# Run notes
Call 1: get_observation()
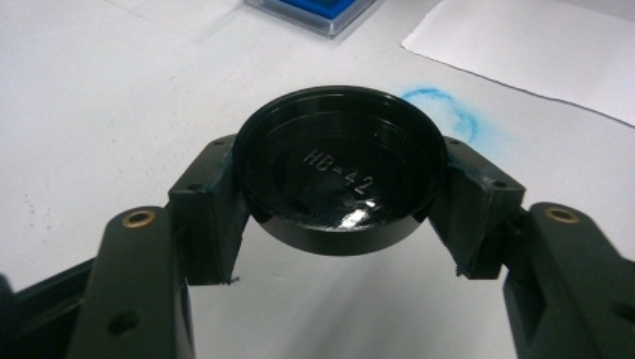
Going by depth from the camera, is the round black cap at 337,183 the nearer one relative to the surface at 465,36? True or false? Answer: True.
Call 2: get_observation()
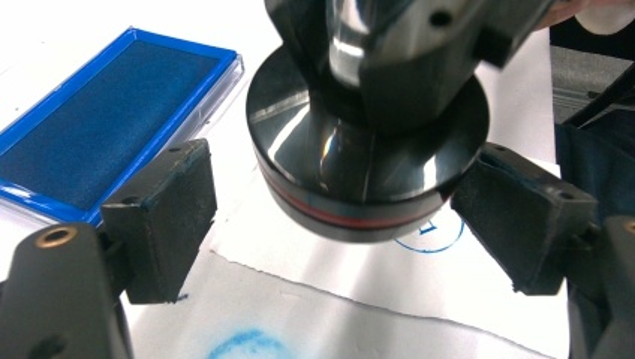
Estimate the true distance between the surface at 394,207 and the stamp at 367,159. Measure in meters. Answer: I get 0.013 m.
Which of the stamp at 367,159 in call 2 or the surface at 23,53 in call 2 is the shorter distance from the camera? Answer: The stamp at 367,159 in call 2, by the look of it.
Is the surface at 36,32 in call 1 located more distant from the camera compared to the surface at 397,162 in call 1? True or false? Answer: True.
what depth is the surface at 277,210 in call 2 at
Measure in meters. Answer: Roughly 0.160 m.
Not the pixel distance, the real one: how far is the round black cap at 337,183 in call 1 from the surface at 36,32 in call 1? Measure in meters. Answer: That's roughly 0.295 m.
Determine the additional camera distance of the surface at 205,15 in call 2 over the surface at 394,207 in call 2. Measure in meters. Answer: It's 0.184 m farther away.
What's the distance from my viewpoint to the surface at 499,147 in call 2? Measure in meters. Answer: About 0.093 m from the camera.
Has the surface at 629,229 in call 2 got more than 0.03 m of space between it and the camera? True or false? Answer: True.
